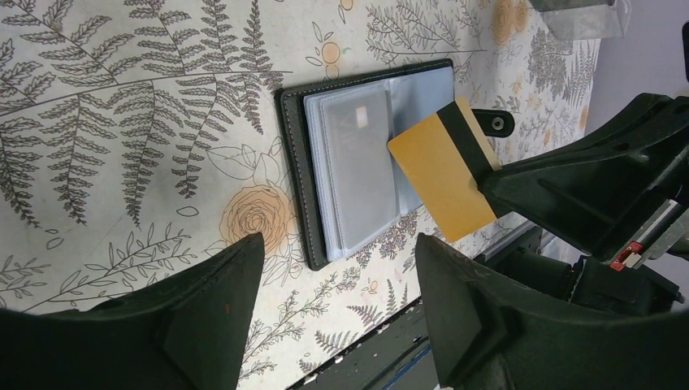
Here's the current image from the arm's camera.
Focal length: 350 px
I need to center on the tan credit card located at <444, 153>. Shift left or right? right
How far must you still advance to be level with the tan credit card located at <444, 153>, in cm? 8.1cm
